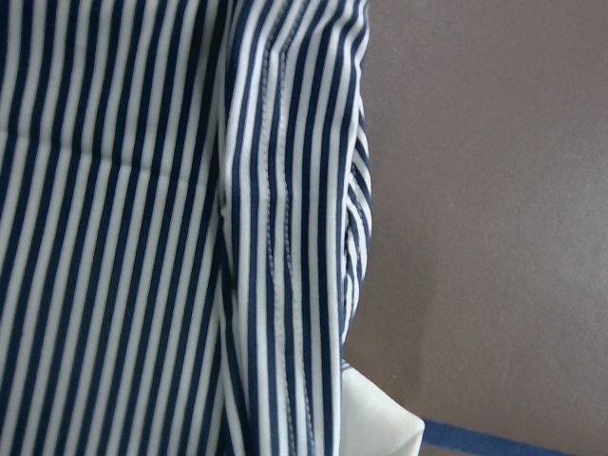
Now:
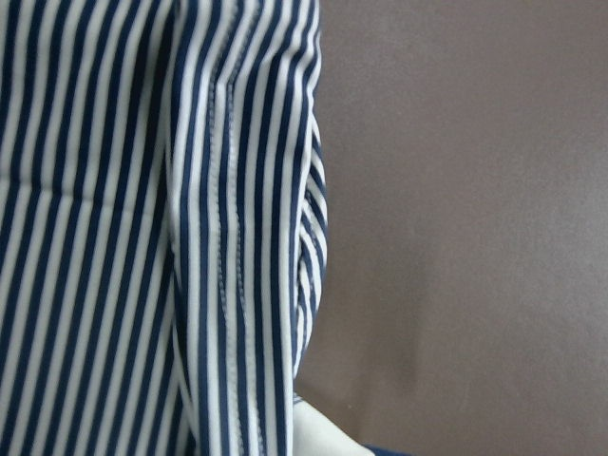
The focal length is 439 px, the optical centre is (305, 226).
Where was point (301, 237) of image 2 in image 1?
[348, 208]
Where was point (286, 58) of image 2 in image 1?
[337, 27]
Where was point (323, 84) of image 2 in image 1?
[366, 59]
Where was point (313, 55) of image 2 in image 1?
[363, 26]
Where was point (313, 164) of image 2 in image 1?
[358, 137]
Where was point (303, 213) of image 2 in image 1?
[349, 184]
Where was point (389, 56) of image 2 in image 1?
[429, 33]
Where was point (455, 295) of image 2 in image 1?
[494, 268]
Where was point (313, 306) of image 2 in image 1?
[359, 276]
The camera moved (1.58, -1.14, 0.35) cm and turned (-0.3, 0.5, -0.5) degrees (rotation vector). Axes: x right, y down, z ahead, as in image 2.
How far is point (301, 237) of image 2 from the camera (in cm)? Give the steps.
Match in image 1: (348, 208)
Lens distortion: small
Corrected for the turn = (348, 208) rotated by (0.3, -0.5, 0.5) degrees = (344, 206)
Disparity in x = 344 − 301 = 43 px
Pixels from centre = 344 − 305 = 39 px
Depth = (focal length × move right − pixels from centre × move ahead) / disparity = (439 × 1.58 − 39 × 0.35) / 43 = (693.62 − 13.65) / 43 = 679.97 / 43 = 15.8 cm
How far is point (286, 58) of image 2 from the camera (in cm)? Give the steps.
Match in image 1: (337, 27)
Lens distortion: small
Corrected for the turn = (337, 27) rotated by (0.3, -0.5, 0.5) degrees = (335, 25)
Disparity in x = 335 − 286 = 49 px
Pixels from centre = 335 − 305 = 30 px
Depth = (focal length × move right − pixels from centre × move ahead) / disparity = (439 × 1.58 − 30 × 0.35) / 49 = (693.62 − 10.5) / 49 = 683.12 / 49 = 13.9 cm
